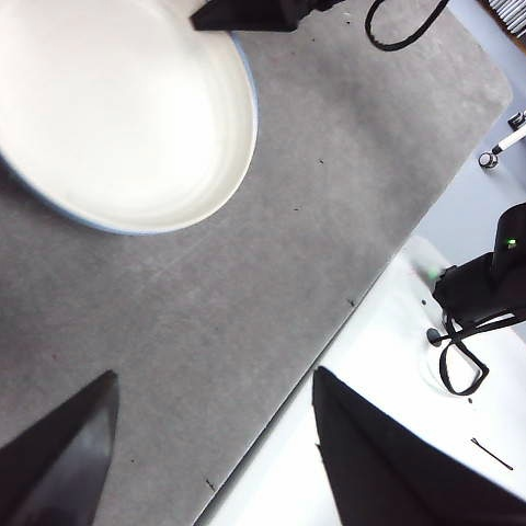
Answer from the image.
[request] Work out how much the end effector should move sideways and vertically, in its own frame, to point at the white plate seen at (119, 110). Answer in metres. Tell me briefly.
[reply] Shift 0.076 metres left and 0.047 metres up.
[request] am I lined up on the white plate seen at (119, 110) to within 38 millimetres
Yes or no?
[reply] no
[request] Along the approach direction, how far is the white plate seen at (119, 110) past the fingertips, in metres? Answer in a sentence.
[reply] Only counting the approach direction, the white plate seen at (119, 110) is forward of the fingertip plane by 0.296 metres.
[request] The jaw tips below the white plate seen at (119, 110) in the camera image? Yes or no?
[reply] Yes.
